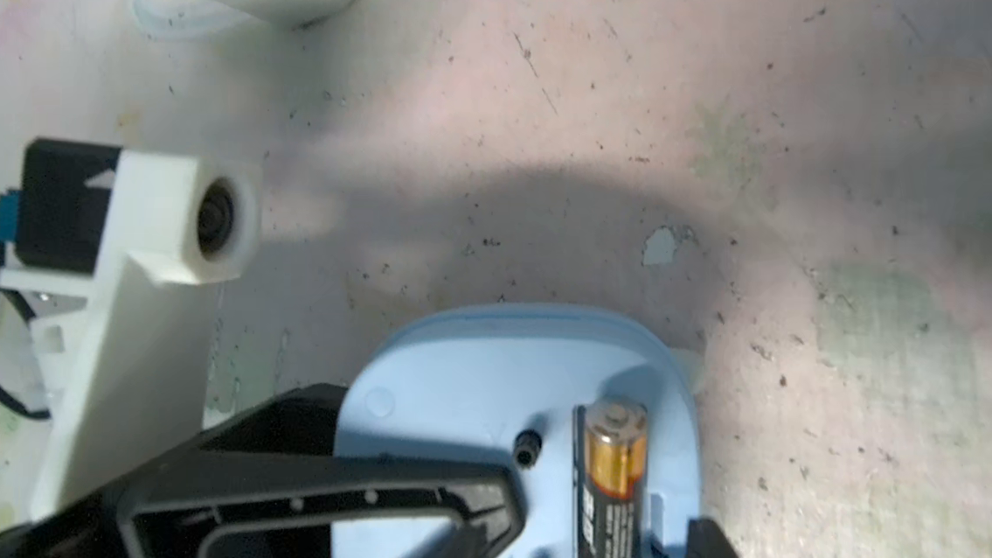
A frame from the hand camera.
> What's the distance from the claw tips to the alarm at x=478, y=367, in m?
Around 0.048 m to the alarm at x=478, y=367.
